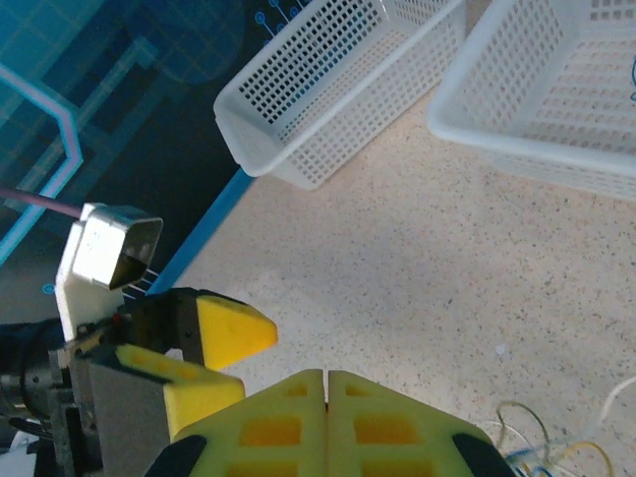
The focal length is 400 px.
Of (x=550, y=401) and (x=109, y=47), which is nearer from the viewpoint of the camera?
(x=550, y=401)

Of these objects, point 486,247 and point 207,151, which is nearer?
point 486,247

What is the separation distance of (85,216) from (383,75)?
357mm

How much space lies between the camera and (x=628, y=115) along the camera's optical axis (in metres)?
0.363

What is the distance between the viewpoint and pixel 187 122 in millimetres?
638

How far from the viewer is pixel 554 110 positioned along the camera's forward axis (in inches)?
16.06

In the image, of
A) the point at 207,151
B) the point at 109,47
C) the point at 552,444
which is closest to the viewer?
the point at 552,444

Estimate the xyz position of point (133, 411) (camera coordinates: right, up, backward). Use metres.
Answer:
(-0.079, -0.074, -0.168)

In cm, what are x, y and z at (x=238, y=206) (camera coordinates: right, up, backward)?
(-12.9, 5.1, -64.8)

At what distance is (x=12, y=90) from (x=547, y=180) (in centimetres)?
62.3

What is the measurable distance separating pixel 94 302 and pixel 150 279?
19.39 inches

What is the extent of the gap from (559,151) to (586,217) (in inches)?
4.19

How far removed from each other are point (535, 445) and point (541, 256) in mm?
157

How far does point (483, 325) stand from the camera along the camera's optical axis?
1.158 ft

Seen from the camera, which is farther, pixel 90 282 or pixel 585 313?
pixel 585 313

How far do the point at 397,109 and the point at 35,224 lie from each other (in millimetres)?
527

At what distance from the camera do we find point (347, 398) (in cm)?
7.6

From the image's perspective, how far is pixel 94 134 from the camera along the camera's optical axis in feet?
1.857

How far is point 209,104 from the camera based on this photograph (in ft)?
2.122

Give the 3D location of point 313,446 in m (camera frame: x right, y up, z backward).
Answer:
(-0.001, -0.032, -0.061)

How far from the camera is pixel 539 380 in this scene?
12.17 inches

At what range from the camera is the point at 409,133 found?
1.691 feet

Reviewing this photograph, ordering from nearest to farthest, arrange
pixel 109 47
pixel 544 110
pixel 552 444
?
pixel 552 444
pixel 544 110
pixel 109 47
